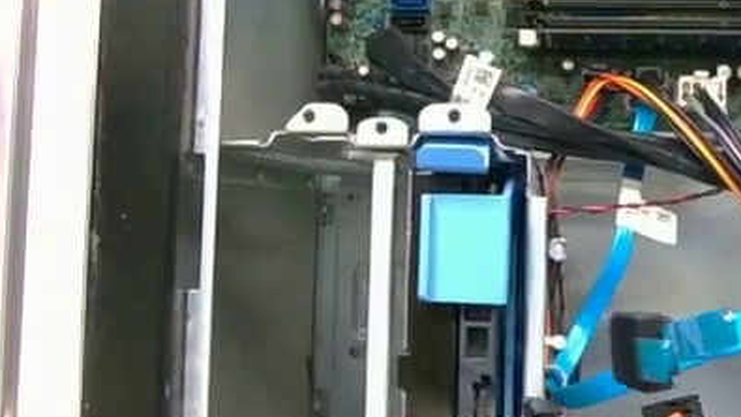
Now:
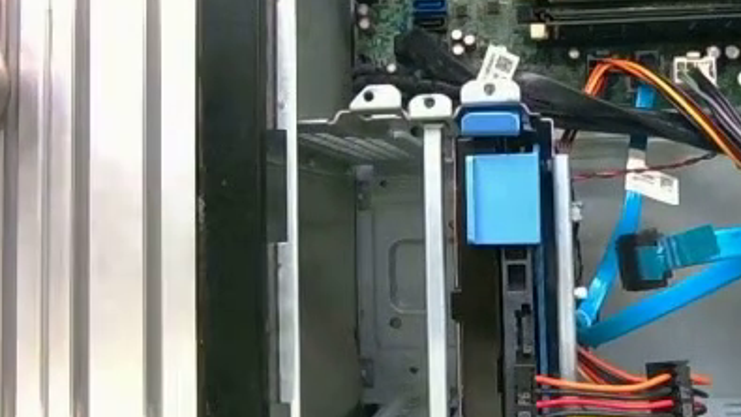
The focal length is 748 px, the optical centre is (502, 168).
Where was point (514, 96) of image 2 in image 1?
[483, 127]
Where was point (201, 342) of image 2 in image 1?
[87, 406]
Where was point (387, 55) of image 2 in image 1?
[360, 55]
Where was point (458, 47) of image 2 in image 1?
[439, 51]
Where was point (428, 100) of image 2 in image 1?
[380, 125]
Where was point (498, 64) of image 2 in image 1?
[476, 77]
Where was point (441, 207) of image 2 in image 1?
[390, 252]
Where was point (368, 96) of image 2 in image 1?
[309, 116]
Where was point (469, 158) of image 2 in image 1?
[427, 197]
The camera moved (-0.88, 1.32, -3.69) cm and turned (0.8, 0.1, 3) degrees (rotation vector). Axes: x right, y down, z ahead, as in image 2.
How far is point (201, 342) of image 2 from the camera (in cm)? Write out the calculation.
Same point in image 1: (87, 406)
Lens distortion: small
Without the rotation = (87, 406) rotated by (-0.8, -0.1, -3) degrees = (97, 439)
Disparity in x = 97 - 201 = -104 px
Pixels from centre = 97 - 502 = -405 px
Depth = (focal length * move right - pixels from centre * move ahead) / disparity = (748 * (-0.88) - (-405) * (-3.69)) / (-104) = (-658.24 - 1494.45) / (-104) = -2152.69 / (-104) = 20.7 cm
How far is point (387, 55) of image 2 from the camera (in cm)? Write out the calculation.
Same point in image 1: (360, 55)
Lens distortion: small
Without the rotation = (360, 55) rotated by (-0.8, -0.1, -3) degrees = (353, 73)
Disparity in x = 353 - 387 = -34 px
Pixels from centre = 353 - 502 = -149 px
Depth = (focal length * move right - pixels from centre * move ahead) / disparity = (748 * (-0.88) - (-149) * (-3.69)) / (-34) = (-658.24 - 549.81) / (-34) = -1208.05 / (-34) = 35.5 cm
